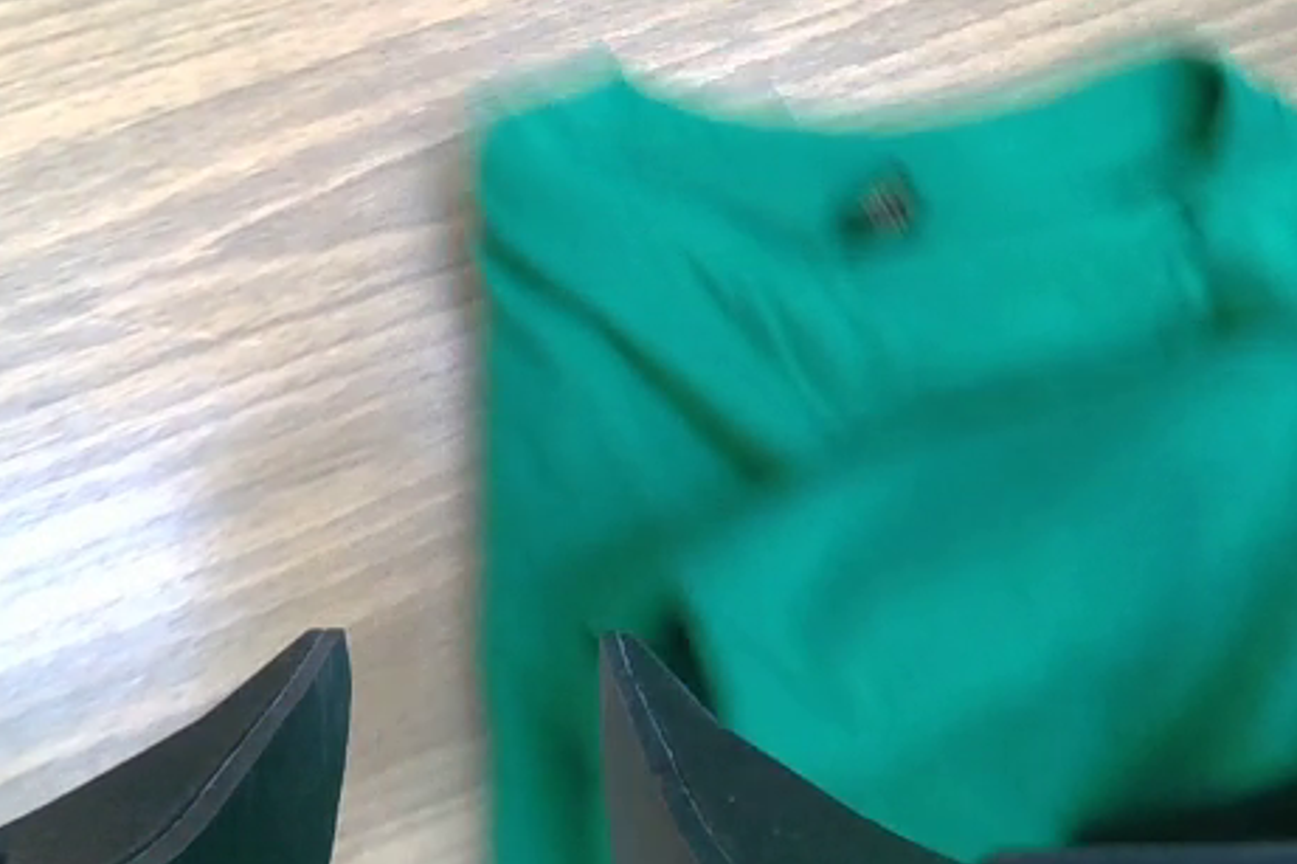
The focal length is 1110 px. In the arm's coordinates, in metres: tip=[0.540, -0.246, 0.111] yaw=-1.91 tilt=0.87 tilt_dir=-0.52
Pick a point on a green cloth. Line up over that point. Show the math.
Green cloth: at (994, 482)
Going straight down, the gripper lands at: (405, 597)
Offset right in the picture ~ 0.129 m
Offset up in the picture ~ 0.023 m
Picture right, in the arm's axes = (cos(yaw), sin(yaw)) = (cos(-1.91), sin(-1.91)) = (-0.333, -0.943)
Picture up, in the arm's axes = (-sin(yaw), cos(yaw)) = (0.943, -0.333)
Move = offset right * picture right + offset up * picture up = 0.129 * (-0.333, -0.943) + 0.023 * (0.943, -0.333) = (-0.021, -0.129) m
New position = tip + move = (0.540, -0.246) + (-0.021, -0.129) = (0.519, -0.375) m
Length of the move = sqrt((-0.021)**2 + (-0.129)**2) = 0.131 m
Already lined up (within 0.02 m)? 0.131 >= 0.02, so no
